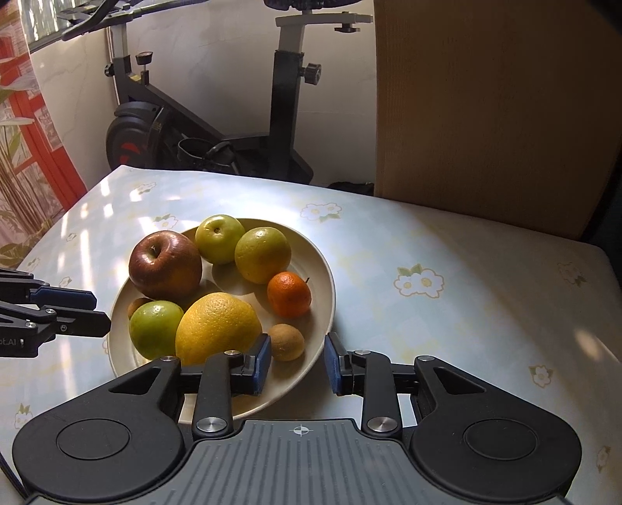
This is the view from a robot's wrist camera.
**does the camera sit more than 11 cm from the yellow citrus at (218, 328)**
Yep

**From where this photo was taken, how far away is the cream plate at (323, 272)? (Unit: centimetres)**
23.0 cm

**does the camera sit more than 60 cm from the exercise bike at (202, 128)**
Yep

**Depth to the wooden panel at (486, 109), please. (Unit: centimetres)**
22.0 cm

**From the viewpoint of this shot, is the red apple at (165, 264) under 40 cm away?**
Yep

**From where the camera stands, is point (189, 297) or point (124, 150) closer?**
Point (189, 297)

